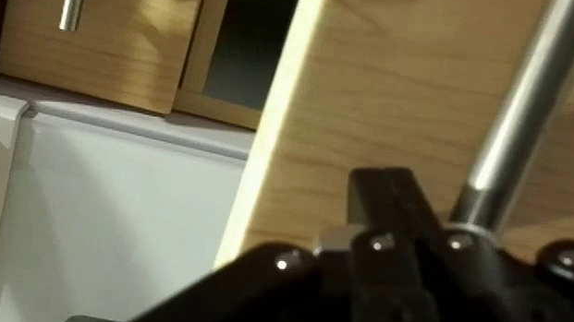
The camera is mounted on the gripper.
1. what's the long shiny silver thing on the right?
it's a metal bar handle on a wooden cabinet door.
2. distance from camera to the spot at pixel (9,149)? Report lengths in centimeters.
41.9 cm.
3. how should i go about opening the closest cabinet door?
grip the bar and pull gently
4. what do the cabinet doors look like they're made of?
they seem to be made of light brown wood, or something with a wood-grain finish.
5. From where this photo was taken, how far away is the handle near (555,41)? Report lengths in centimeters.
14.5 cm.
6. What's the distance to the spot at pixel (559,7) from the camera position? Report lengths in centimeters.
14.3 cm.
